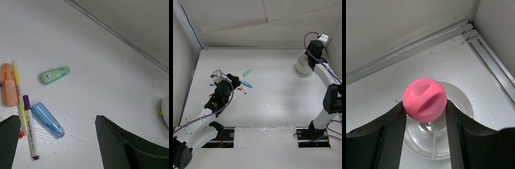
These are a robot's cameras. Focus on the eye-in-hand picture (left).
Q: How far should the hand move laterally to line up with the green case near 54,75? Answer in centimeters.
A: 1.4 to the left
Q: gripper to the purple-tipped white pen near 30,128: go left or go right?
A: left
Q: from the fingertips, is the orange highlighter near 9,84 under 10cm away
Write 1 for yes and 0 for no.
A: 0
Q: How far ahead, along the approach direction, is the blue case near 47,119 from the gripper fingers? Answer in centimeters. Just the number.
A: 10.0
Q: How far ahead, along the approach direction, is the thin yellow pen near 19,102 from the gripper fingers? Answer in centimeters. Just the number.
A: 11.8
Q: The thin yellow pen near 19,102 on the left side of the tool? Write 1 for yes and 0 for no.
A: 1
